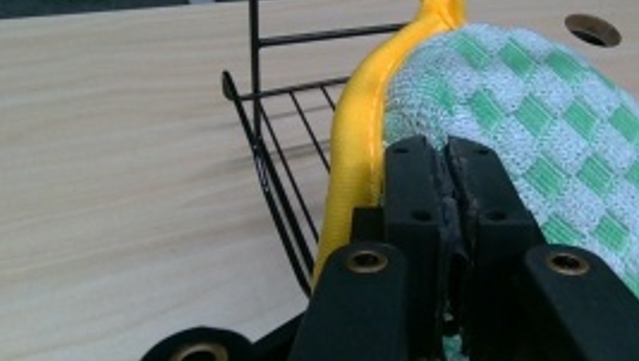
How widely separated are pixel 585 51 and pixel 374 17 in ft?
0.56

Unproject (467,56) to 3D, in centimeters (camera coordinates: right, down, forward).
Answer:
(4.3, -3.6, 14.5)

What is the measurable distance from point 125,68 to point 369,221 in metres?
0.28

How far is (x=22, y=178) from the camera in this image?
276 millimetres

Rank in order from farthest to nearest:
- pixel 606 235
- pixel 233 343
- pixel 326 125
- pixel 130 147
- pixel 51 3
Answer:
1. pixel 51 3
2. pixel 326 125
3. pixel 130 147
4. pixel 606 235
5. pixel 233 343

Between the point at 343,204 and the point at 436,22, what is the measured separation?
86mm

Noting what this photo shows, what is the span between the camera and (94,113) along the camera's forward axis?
30.7cm

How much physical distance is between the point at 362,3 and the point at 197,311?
0.889ft

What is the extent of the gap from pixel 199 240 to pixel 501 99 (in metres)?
0.17

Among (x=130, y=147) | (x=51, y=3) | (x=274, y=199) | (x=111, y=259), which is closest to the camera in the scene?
(x=111, y=259)

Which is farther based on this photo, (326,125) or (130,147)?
(326,125)

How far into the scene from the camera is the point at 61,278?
24.3cm

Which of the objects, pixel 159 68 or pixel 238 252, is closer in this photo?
pixel 238 252

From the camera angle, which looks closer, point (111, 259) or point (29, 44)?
point (111, 259)

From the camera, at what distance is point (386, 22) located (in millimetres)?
388

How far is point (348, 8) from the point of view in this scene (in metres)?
0.40

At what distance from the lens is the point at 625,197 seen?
0.431ft

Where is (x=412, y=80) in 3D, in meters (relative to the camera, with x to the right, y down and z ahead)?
(0.025, -0.027, 0.135)

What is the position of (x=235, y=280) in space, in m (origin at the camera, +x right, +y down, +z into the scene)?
(-0.037, 0.045, 0.246)

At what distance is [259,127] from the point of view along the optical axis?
29.8cm

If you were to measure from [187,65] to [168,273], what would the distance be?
14.8 centimetres

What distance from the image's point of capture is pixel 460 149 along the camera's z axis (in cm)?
10.7

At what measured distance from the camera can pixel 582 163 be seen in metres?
0.13
